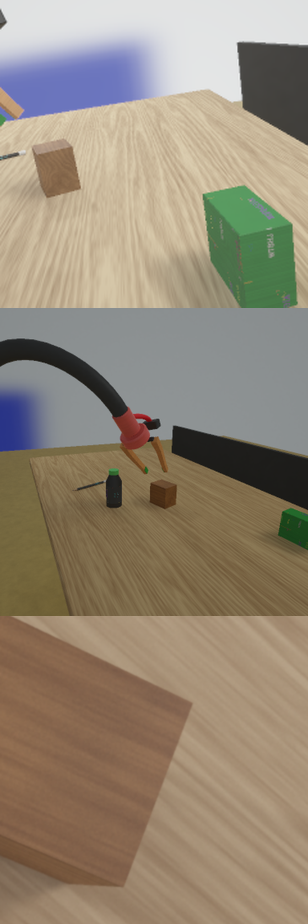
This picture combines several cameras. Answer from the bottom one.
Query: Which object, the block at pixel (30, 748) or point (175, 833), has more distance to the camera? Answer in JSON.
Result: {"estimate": "point (175, 833)"}
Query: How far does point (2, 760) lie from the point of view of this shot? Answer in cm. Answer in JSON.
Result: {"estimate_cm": 17.4}
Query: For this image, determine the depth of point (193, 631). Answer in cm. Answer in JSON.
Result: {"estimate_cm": 27.2}
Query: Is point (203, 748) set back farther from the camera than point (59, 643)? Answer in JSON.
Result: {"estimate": true}
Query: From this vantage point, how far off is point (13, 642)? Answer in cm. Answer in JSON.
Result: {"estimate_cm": 17.9}
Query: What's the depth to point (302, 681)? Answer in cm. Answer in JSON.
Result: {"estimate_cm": 28.4}
